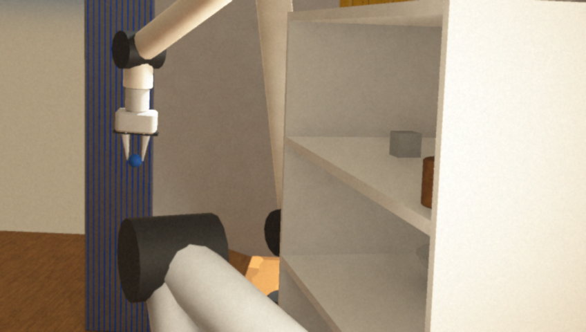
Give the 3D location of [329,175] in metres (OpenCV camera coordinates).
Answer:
(0.046, 0.012, 1.088)

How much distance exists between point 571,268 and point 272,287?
0.94 m

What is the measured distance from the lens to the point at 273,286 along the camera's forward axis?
152.1 centimetres

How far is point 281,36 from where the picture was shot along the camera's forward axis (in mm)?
1315

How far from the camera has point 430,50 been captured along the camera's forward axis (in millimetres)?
1091

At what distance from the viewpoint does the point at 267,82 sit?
1324mm

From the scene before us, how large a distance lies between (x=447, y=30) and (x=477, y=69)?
0.03m

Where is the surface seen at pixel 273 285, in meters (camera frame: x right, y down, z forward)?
(-0.034, 0.209, 1.529)

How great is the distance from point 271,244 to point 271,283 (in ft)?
0.76

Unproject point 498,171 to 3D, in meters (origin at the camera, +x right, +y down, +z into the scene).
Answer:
(0.138, 0.004, 0.588)

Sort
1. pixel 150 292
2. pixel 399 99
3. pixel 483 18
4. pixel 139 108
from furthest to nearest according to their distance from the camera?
1. pixel 139 108
2. pixel 399 99
3. pixel 150 292
4. pixel 483 18

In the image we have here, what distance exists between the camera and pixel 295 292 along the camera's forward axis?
1.10 m

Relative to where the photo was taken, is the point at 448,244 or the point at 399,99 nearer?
the point at 448,244

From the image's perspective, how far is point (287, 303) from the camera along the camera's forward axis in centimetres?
110.2

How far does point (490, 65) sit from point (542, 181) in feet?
0.29

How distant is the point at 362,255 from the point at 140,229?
52.5cm

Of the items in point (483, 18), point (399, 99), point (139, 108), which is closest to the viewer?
point (483, 18)

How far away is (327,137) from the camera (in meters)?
1.07

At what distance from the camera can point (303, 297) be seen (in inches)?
43.52

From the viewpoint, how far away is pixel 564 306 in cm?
61.4

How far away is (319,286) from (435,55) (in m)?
0.34

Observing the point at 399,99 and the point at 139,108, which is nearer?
the point at 399,99

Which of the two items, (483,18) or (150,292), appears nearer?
(483,18)
